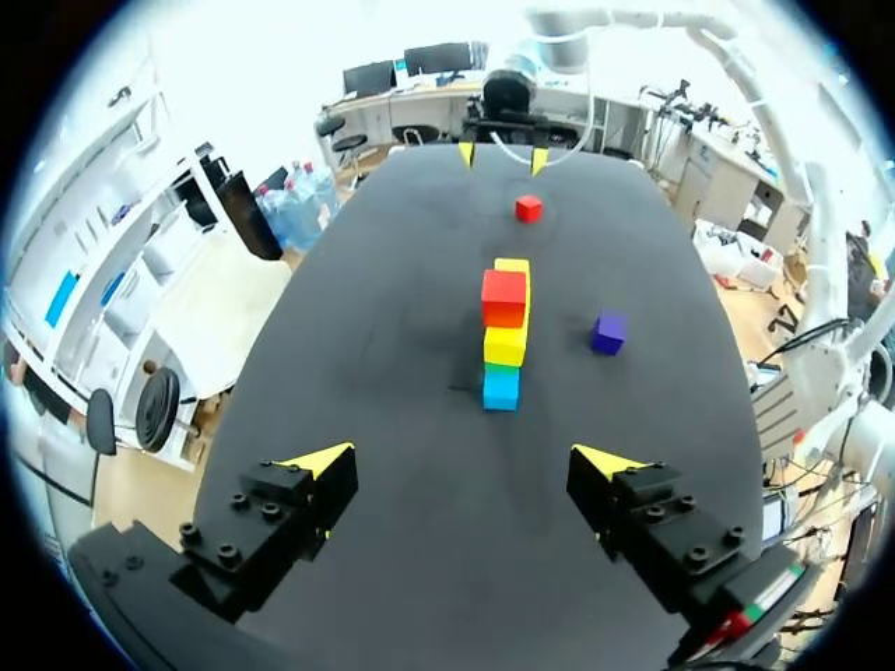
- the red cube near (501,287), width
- about 0.029 m
